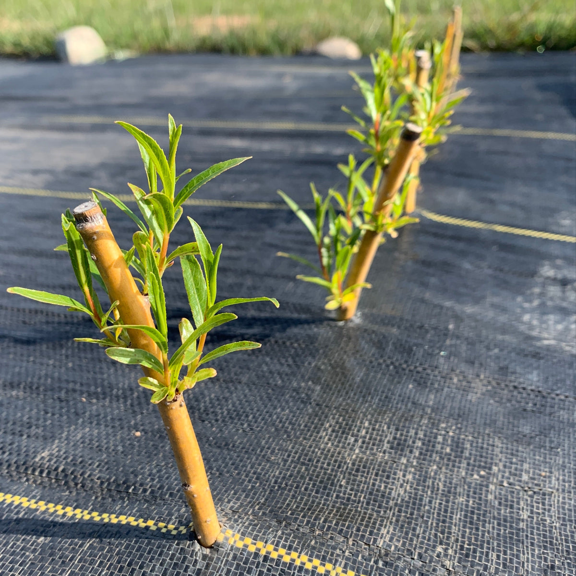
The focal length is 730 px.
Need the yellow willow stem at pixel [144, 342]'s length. 134 mm.
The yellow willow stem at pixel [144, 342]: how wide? About 10 mm.
